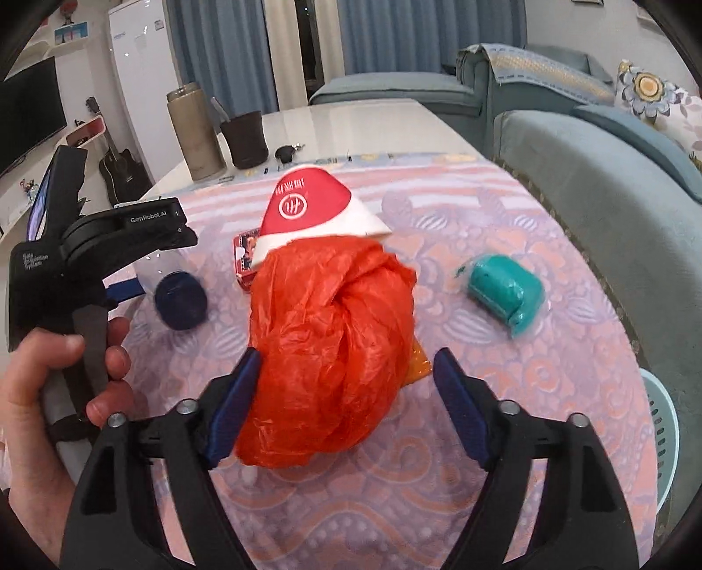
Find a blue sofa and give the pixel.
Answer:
[614,197]

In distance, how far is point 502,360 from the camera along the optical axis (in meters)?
0.13

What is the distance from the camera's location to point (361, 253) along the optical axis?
11.5 centimetres

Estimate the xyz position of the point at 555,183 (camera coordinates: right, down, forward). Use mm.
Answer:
(536, -264, 518)

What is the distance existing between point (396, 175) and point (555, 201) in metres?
0.55

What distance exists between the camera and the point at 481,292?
0.494 feet

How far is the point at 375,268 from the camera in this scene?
4.57 inches

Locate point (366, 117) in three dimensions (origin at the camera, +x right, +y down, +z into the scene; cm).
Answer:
(4.0, -41.9, 58.6)

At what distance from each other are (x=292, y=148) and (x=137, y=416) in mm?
440

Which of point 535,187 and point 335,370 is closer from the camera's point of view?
point 335,370

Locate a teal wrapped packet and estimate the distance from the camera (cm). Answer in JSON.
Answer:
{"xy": [504, 293], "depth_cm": 14.0}

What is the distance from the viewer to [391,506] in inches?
3.58

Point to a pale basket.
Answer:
(662, 438)

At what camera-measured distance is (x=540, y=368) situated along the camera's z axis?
124mm

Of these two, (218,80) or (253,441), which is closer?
(253,441)

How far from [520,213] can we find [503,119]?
30.24 inches

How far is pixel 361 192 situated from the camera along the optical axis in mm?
275

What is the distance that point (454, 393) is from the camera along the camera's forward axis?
8.8 cm

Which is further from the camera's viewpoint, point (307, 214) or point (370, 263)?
point (307, 214)

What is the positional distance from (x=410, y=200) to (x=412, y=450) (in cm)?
21.9

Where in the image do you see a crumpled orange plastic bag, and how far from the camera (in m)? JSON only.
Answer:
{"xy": [328, 342], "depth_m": 0.096}

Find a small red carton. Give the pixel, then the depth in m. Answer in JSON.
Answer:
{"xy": [245, 258], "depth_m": 0.198}
